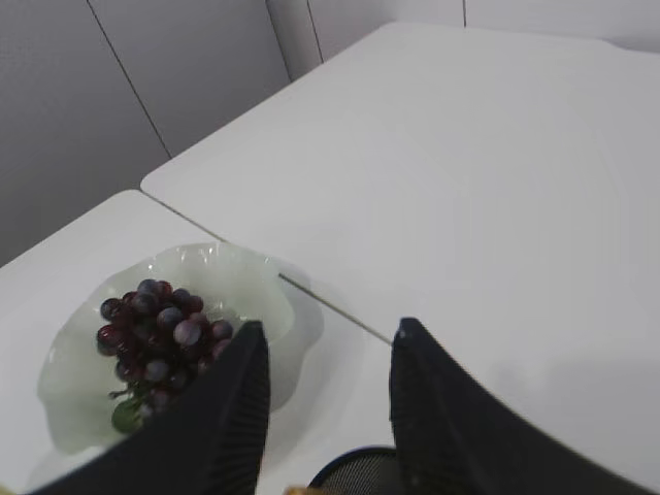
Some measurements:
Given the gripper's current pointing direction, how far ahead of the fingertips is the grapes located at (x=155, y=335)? 8.5 inches
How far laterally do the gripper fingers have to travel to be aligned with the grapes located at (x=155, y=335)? 4.9 inches to the left
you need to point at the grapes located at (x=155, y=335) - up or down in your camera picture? down
